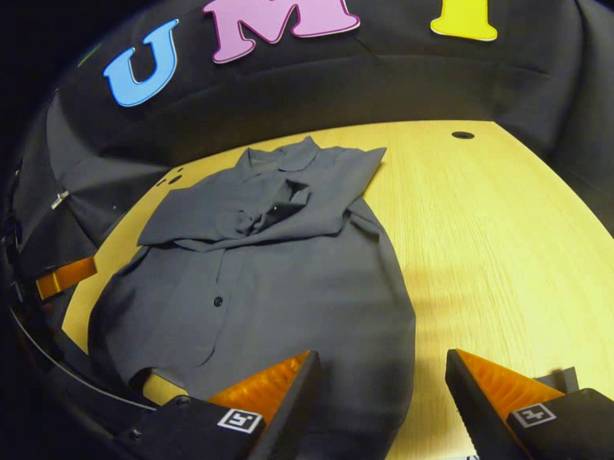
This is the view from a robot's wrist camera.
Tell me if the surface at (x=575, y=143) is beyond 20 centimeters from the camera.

yes

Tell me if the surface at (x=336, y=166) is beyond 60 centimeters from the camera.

no

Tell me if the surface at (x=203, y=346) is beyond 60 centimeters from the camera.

no

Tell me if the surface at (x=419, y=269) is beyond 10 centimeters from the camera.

yes

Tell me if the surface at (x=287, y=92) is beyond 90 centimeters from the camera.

no

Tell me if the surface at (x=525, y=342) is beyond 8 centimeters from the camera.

yes

